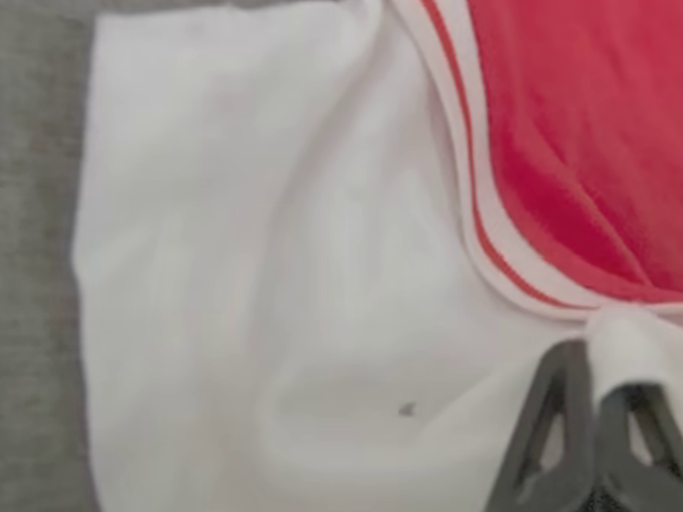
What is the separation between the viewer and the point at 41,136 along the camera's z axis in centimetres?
12.6

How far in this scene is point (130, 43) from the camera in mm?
131

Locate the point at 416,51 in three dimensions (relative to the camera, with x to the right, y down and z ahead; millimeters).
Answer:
(15, -40, 156)

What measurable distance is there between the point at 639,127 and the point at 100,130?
0.408ft

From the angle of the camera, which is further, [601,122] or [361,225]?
[601,122]

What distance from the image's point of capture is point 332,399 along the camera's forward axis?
131mm

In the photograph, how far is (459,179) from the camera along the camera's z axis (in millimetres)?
154

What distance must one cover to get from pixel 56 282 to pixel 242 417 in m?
0.031

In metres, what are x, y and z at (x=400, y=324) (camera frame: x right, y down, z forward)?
(0.010, 0.012, 0.139)

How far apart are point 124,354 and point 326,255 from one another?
3.4 centimetres

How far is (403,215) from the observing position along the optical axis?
0.486 feet

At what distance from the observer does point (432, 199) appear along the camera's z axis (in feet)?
0.501

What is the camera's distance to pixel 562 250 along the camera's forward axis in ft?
0.547

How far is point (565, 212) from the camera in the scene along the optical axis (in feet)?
0.551

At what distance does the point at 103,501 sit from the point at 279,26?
79mm

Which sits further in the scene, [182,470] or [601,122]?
[601,122]

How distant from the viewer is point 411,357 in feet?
0.455

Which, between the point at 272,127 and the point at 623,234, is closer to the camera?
the point at 272,127

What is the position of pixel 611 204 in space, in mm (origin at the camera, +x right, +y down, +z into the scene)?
(62, -13, 177)

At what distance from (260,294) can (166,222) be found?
1.7 cm
